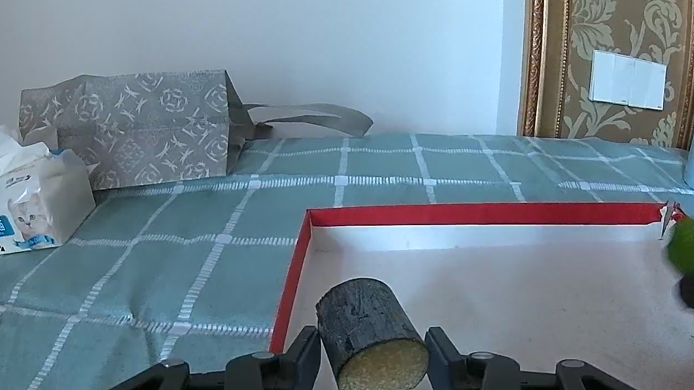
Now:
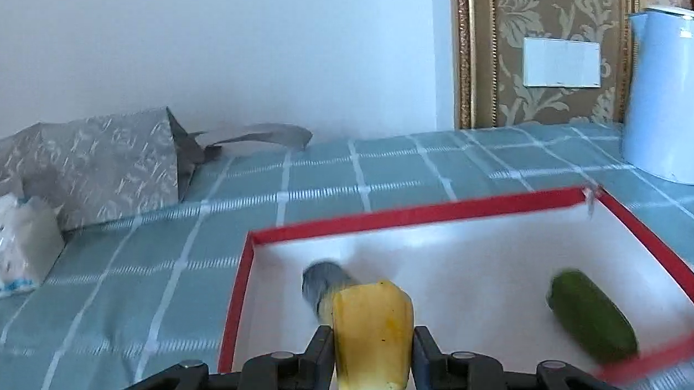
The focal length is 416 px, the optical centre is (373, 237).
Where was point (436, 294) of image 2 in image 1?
[513, 300]
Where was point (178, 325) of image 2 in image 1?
[215, 304]
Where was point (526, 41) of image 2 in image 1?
[596, 54]
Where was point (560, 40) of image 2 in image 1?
[628, 57]
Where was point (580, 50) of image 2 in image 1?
[647, 70]
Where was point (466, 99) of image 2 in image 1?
[532, 106]
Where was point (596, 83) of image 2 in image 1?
[659, 105]
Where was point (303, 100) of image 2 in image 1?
[362, 89]
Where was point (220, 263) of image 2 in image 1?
[268, 242]
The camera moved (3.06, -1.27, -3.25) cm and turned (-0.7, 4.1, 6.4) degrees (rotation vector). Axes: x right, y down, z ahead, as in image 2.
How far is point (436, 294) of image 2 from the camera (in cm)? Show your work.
Match in image 1: (513, 300)
Lens distortion: too large to triangulate
Estimated depth ≈ 29.5 cm
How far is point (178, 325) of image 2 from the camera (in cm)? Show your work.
Match in image 1: (215, 304)
Lens distortion: too large to triangulate
Estimated depth ≈ 28.2 cm
